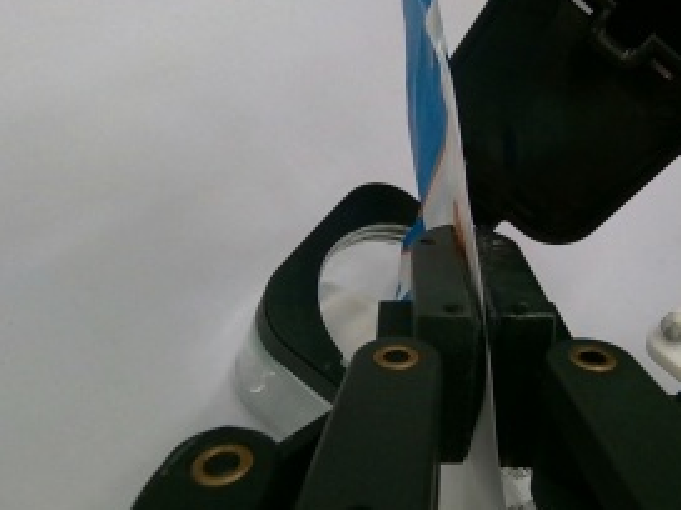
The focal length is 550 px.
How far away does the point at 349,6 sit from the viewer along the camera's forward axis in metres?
0.363

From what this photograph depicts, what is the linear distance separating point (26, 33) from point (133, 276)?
0.450 ft

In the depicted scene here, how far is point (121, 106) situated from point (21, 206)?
0.068m

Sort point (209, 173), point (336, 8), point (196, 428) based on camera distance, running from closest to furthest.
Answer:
point (196, 428) → point (209, 173) → point (336, 8)

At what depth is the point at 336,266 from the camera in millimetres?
189

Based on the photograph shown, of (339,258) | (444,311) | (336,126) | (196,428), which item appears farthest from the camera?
(336,126)

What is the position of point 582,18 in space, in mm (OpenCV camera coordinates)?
(69, -68, 148)

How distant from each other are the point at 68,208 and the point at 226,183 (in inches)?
2.64

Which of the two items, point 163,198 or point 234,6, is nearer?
point 163,198

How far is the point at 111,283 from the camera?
23.3 centimetres

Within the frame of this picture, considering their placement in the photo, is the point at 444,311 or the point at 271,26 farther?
the point at 271,26

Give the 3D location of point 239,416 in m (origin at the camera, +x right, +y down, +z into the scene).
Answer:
(-0.040, 0.064, 0.221)

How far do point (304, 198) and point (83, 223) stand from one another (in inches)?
3.85

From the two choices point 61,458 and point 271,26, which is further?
point 271,26

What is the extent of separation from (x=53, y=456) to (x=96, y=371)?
3.2cm

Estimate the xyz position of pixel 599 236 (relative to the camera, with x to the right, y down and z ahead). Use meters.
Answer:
(0.167, -0.012, 0.333)

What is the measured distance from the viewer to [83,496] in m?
0.195

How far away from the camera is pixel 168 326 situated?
0.231 metres

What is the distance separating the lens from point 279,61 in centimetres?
32.0

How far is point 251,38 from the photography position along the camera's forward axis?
322 mm

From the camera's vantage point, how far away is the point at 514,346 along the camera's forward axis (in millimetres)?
81

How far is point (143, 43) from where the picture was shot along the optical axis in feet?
0.975

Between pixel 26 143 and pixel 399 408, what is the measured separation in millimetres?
244
